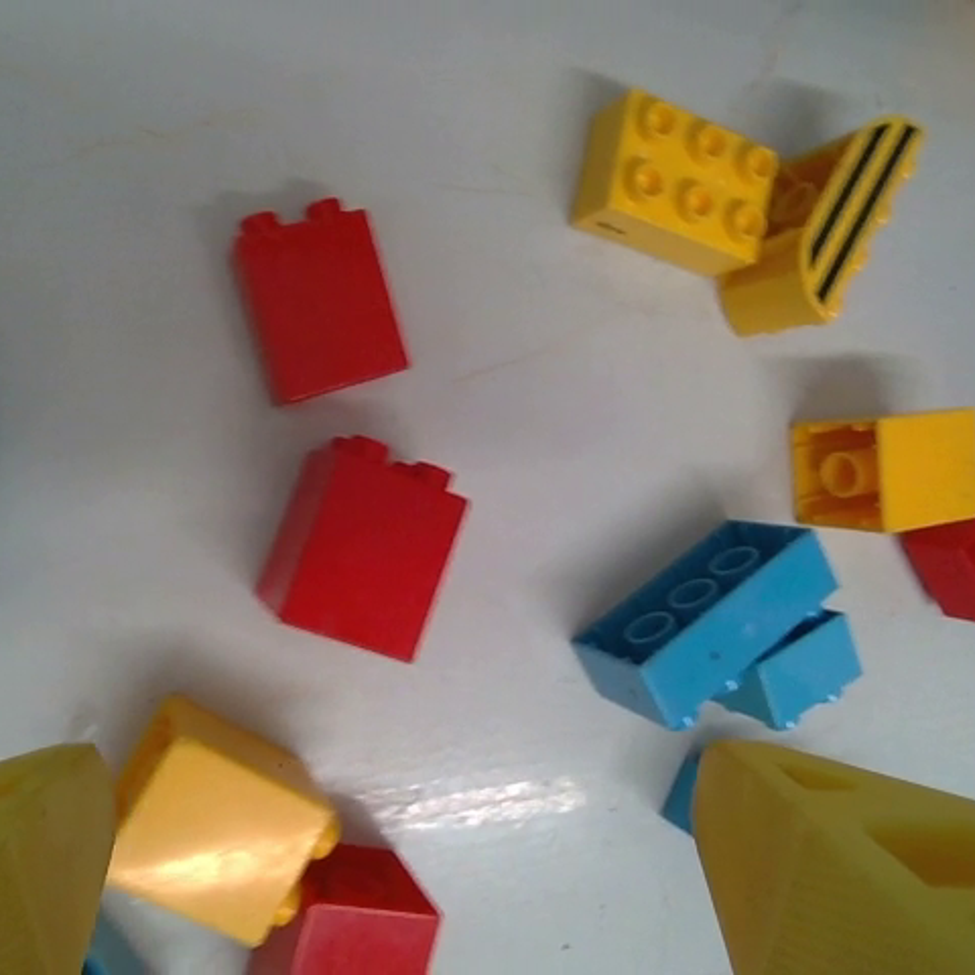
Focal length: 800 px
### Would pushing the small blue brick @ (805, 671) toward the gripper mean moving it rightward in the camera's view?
no

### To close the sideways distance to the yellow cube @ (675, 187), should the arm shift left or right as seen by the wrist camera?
right

